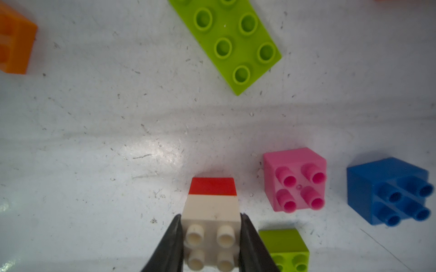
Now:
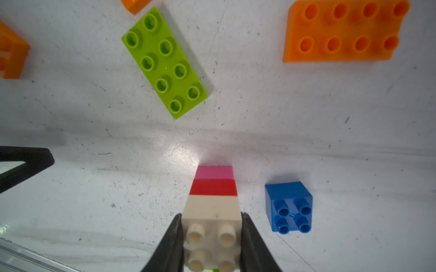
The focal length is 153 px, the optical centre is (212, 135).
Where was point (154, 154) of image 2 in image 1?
[204, 148]
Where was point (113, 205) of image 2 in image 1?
[154, 221]
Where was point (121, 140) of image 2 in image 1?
[161, 135]
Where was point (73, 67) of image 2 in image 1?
[95, 47]
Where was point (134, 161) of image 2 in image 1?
[179, 161]
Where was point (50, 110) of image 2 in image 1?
[68, 109]
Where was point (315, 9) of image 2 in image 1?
out of view
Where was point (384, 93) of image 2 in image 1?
out of view
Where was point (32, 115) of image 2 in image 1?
[45, 119]
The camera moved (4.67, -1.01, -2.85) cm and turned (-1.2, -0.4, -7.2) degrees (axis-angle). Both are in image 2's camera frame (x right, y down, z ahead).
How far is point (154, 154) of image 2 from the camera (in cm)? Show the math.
Match in image 1: (204, 148)
Lens distortion: small
Without the rotation = (204, 148) rotated by (1.2, 0.4, 7.2) degrees = (204, 144)
Shift in x = 204 - 154 = 50 px
Pixels from centre = 204 - 212 = -8 px
Depth = (focal length × move right - pixels from centre × move ahead) / shift = (153 × 4.67 - (-8) × (-2.85)) / 50 = (714.51 - 22.8) / 50 = 691.71 / 50 = 13.8 cm
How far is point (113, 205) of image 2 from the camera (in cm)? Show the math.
Match in image 1: (154, 221)
Lens distortion: small, but non-square pixels can throw off triangulation
Depth ≈ 15.5 cm
